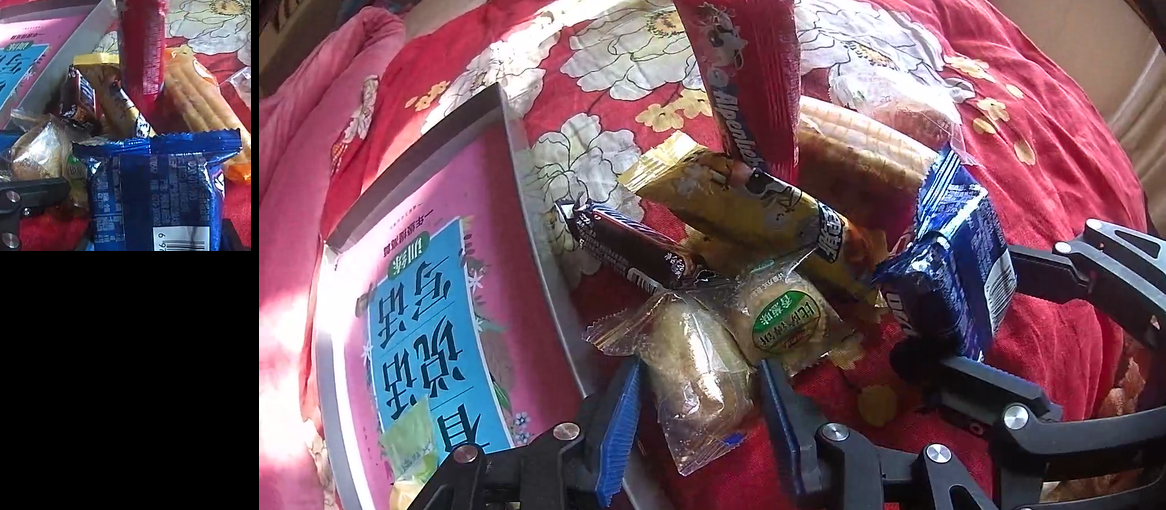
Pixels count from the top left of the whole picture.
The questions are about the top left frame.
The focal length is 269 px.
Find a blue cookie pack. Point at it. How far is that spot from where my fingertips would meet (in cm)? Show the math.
Where the fingertips would meet: pixel (163, 230), depth ≈ 12.9 cm
Blue cookie pack: pixel (160, 205), depth ≈ 9.7 cm
Ahead = object depth - fingertip depth = 9.7 - 12.9 = -3.2 cm
Right of the fingertips ≈ -0.1 cm
Down from the fingertips ≈ -1.9 cm
Total distance = sqrt(ahead^2 + right^2 + down^2) = sqrt((-3.2)^2 + (-0.1)^2 + (-1.9)^2) = 3.7 cm
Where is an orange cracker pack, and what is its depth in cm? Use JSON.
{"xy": [208, 113], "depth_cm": 13.2}
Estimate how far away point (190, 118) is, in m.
0.136
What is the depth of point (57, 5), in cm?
29.7
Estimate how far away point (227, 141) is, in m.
0.099
